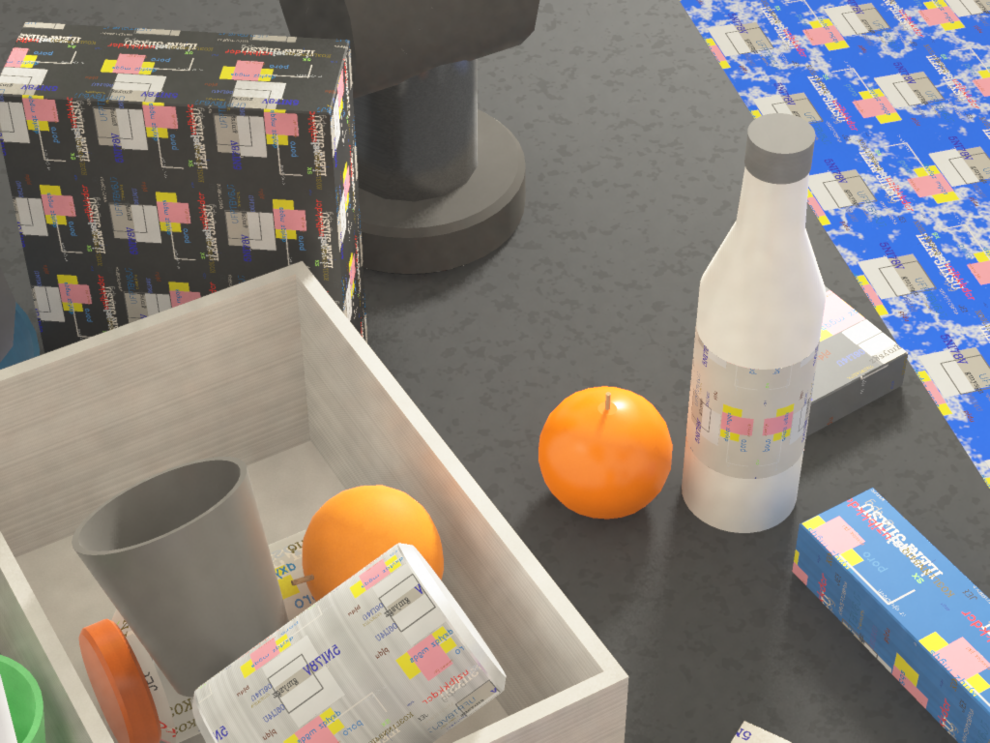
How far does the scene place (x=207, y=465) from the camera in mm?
886

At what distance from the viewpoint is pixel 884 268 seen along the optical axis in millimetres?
2567

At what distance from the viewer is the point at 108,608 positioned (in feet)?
3.286

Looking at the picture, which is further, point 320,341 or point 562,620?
point 320,341

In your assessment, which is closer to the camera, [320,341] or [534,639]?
[534,639]

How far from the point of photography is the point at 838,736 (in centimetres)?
94.9

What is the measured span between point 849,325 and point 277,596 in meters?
0.400

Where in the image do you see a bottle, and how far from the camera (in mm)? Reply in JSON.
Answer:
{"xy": [756, 341], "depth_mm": 951}

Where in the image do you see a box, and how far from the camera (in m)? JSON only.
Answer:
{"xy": [177, 169], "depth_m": 0.992}

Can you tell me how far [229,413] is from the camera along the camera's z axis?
104.1 centimetres

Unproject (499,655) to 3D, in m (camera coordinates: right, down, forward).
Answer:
(0.002, 0.130, 0.935)

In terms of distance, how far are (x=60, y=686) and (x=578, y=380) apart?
1.280 ft

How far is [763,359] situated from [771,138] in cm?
11.3

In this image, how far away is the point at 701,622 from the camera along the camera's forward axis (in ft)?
3.276

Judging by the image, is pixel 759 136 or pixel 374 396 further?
pixel 374 396

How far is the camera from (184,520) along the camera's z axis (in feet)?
2.939

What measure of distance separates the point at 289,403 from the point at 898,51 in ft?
6.666

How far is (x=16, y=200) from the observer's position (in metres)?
1.016

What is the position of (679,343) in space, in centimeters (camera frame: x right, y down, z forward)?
(10.4, -1.6, 114.5)
